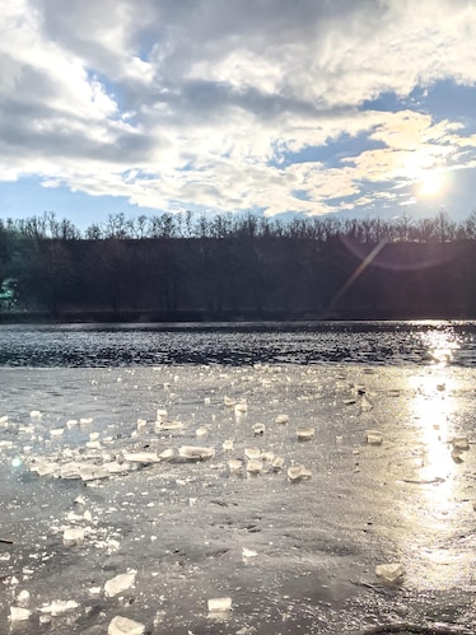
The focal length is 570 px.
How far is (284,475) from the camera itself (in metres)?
6.00

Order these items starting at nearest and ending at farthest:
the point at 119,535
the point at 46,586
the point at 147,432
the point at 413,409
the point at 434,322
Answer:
the point at 46,586 < the point at 119,535 < the point at 147,432 < the point at 413,409 < the point at 434,322

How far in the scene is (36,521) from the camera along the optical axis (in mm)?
4690

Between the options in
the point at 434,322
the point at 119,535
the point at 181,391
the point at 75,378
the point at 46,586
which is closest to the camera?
the point at 46,586

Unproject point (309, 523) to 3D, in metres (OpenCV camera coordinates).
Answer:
(0.59, 1.69, 4.65)

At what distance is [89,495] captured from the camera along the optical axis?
535 cm

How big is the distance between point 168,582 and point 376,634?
1323 mm

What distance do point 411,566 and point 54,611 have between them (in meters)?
2.31

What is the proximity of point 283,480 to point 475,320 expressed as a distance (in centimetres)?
6011

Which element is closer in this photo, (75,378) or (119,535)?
(119,535)

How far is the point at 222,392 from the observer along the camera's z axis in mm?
12435

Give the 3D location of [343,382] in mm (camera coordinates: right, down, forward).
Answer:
(2594, 1616, 14058)

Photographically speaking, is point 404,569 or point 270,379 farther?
point 270,379

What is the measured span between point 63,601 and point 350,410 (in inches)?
286

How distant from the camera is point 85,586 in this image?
356 cm

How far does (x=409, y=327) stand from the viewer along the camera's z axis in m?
47.3

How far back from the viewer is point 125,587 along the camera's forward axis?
11.6ft

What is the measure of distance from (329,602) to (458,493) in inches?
95.5

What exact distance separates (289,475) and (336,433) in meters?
2.41

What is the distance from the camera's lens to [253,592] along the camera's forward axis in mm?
3513

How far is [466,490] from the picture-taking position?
5371 millimetres

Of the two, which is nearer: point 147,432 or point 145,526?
point 145,526

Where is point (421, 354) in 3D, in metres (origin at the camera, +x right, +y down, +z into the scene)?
(7.39, 1.50, 22.94)
